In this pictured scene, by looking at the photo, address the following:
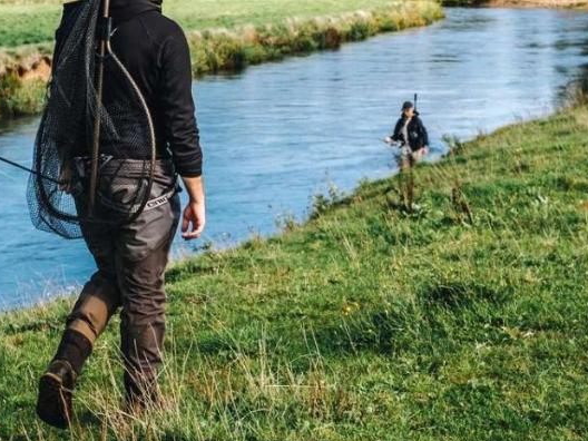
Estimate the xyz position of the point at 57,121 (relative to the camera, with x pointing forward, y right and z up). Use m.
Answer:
(5.64, -1.24, 0.51)

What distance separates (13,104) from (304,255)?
918 inches

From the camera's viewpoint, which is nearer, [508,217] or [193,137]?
[193,137]

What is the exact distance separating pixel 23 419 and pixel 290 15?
55.3m

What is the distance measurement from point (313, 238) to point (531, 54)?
34.4m

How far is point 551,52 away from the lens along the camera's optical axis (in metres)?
43.6

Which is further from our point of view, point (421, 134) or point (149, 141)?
point (421, 134)

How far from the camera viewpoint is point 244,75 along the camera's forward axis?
4073cm

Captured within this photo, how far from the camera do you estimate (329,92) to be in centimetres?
3362

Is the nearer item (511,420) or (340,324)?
(511,420)

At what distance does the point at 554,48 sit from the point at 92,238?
139ft

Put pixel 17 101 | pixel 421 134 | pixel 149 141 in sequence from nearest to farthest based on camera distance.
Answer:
pixel 149 141 → pixel 421 134 → pixel 17 101

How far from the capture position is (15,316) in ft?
31.6

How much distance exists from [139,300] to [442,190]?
25.8ft

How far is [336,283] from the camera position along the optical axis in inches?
354

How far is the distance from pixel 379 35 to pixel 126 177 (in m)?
55.5

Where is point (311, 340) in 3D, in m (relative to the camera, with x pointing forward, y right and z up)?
(7.43, 0.12, -0.84)

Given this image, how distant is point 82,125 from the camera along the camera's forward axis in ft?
18.4

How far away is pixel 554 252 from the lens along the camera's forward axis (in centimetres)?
892

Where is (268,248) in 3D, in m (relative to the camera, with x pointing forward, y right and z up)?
(11.49, -0.27, -0.31)

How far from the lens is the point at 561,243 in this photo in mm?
9208

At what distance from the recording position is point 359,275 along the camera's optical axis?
30.0 feet

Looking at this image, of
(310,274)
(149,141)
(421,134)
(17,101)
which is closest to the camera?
(149,141)
